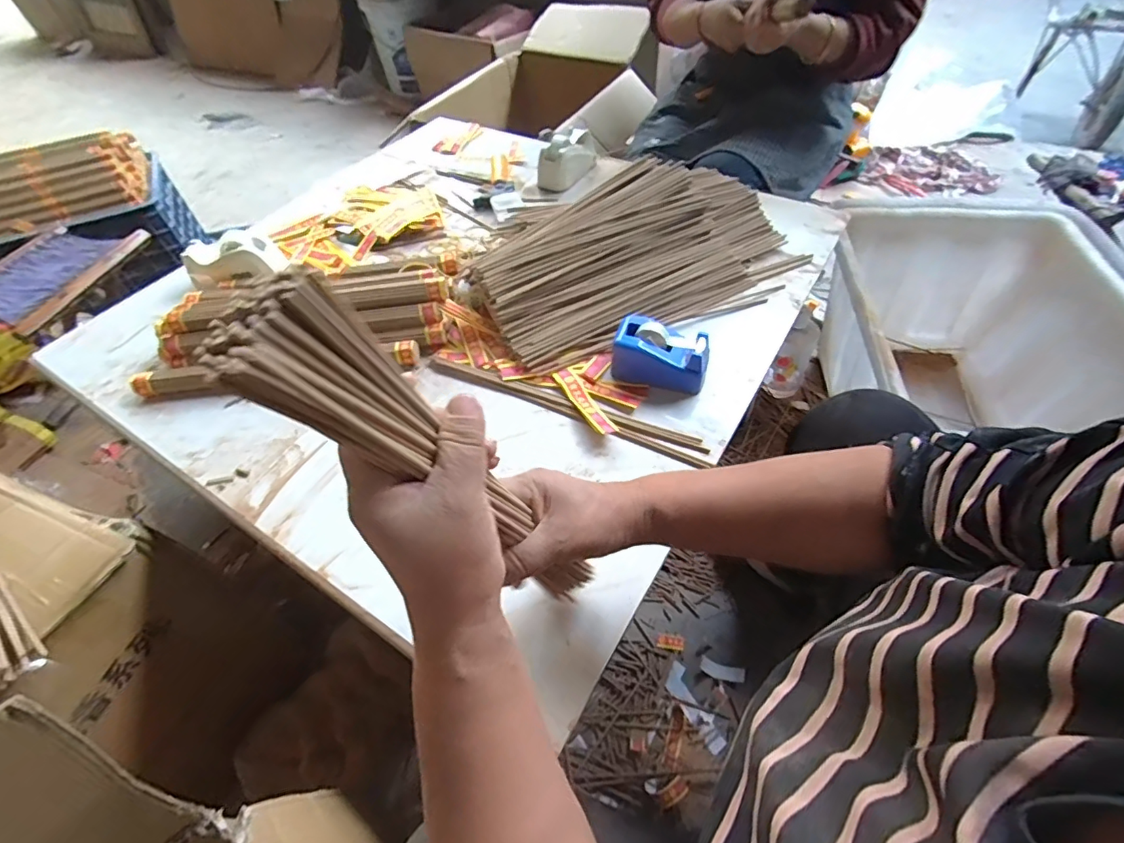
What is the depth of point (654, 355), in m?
0.525
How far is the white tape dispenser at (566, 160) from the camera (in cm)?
84.2
